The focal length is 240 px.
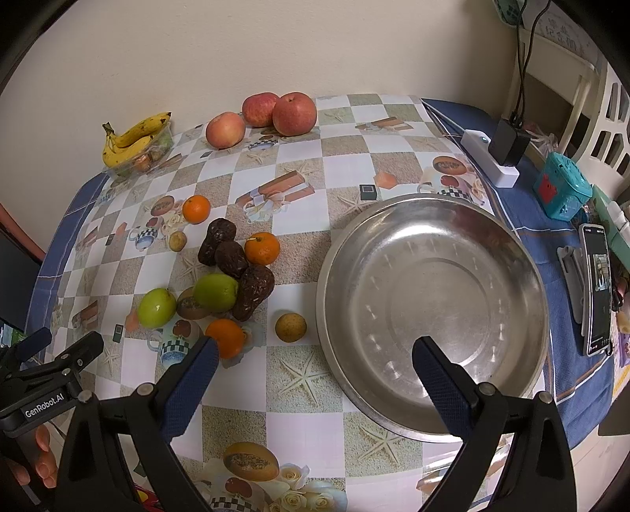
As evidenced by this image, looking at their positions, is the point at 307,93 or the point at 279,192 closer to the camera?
the point at 279,192

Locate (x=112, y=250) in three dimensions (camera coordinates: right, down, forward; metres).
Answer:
(-0.351, -0.035, 0.311)

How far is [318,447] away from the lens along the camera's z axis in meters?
0.163

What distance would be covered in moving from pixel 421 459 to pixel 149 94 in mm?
784

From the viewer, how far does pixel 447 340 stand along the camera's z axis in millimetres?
192

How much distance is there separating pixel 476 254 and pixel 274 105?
1.326 ft

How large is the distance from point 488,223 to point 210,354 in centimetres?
27.8

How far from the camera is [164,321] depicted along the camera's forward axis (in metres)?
0.220

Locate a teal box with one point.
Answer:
[560, 186]

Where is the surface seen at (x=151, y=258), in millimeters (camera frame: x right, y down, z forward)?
(-231, -18, 286)

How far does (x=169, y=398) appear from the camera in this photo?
6.1cm

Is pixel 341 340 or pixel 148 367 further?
pixel 148 367

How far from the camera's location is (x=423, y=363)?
0.095 meters

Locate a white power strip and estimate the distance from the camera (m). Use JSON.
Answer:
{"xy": [490, 158], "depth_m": 0.260}

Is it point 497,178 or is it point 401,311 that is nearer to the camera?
point 401,311

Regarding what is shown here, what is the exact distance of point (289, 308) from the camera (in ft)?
0.749

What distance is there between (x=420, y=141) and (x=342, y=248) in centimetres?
24.6

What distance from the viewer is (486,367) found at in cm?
17.2

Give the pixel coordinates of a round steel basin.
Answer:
(523,252)

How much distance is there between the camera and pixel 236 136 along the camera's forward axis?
1.195 feet

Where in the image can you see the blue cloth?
(549,269)

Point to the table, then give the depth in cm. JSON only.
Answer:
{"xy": [306, 416], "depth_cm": 17.8}

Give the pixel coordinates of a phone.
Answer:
(597, 288)
